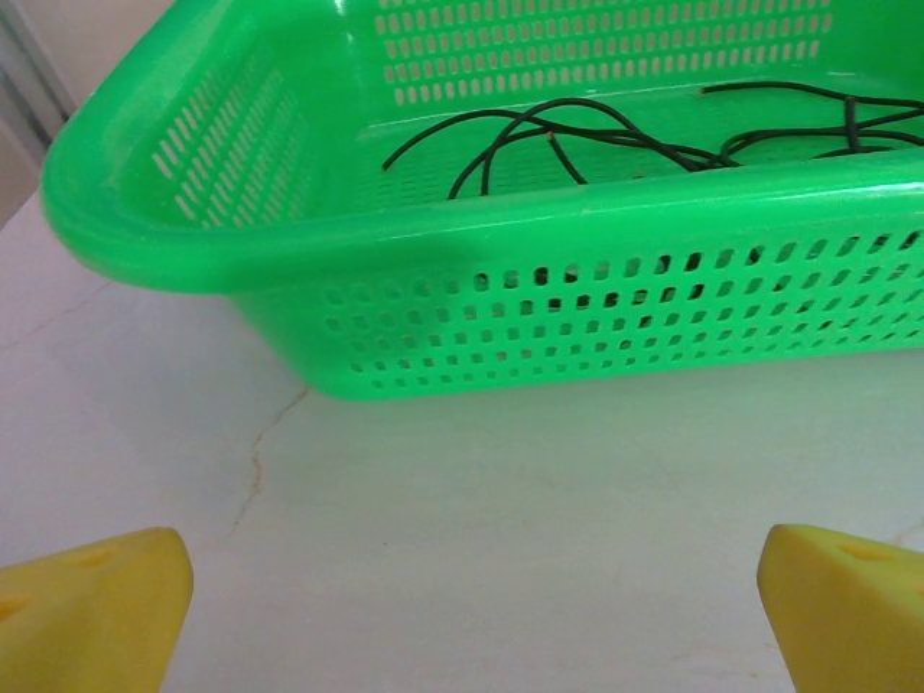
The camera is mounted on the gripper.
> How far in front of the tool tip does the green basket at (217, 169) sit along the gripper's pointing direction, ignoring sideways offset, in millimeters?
approx. 133 mm
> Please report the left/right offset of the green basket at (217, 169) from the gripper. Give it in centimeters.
8.8 cm left
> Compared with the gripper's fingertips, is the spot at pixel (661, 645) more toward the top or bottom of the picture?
bottom
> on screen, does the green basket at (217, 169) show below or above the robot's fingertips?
above
